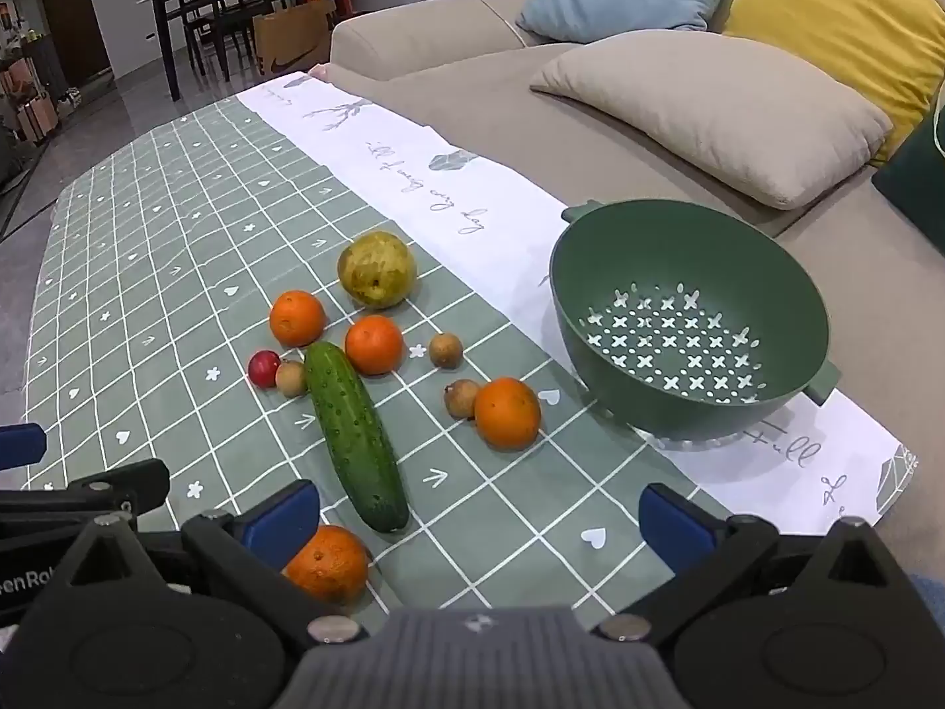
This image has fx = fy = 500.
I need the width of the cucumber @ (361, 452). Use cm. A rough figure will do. 4 centimeters.
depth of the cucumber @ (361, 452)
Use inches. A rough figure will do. 11 inches.
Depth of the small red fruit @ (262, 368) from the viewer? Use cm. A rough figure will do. 34 centimeters.
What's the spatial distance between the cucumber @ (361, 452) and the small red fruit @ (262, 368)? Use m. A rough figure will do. 0.12 meters.
